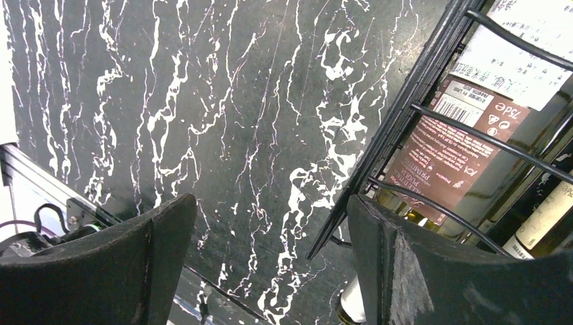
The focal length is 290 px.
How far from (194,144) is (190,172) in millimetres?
39

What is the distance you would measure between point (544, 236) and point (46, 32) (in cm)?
63.0

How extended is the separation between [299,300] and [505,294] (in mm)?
328

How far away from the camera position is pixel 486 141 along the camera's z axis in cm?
15.7

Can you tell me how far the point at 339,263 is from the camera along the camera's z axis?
0.310m

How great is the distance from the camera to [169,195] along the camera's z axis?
403 millimetres

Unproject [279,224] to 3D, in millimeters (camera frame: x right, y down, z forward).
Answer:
(-9, 67, 332)

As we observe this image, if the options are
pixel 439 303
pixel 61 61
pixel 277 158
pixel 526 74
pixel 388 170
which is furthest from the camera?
pixel 61 61

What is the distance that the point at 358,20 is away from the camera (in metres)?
0.245

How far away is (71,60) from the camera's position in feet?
1.404

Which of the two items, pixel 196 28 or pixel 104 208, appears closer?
pixel 196 28

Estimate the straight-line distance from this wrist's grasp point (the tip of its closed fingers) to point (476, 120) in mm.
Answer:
120

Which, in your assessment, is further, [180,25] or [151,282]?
[180,25]

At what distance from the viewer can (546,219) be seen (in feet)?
0.547

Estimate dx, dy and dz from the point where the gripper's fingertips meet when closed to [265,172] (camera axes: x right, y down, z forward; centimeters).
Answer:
(-1.5, -0.9, 17.4)

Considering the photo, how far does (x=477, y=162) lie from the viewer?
0.532 feet

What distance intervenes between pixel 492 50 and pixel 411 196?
0.307ft

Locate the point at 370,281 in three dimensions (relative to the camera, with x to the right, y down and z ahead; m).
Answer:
(0.032, 0.044, 0.112)

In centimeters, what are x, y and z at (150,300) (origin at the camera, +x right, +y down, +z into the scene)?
(-4.6, 4.6, 9.8)

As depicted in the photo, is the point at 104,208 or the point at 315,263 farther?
the point at 104,208

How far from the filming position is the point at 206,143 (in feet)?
1.152

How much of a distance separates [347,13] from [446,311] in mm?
244

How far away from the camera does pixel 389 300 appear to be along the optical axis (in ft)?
0.310

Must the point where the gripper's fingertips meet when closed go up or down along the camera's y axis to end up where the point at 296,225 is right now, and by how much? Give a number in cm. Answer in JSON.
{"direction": "down", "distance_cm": 4.8}

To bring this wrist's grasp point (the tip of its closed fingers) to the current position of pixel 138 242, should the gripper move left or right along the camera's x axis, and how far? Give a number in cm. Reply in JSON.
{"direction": "left", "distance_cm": 3.8}

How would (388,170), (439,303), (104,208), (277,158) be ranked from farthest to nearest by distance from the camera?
(104,208), (277,158), (388,170), (439,303)

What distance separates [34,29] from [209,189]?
389 mm
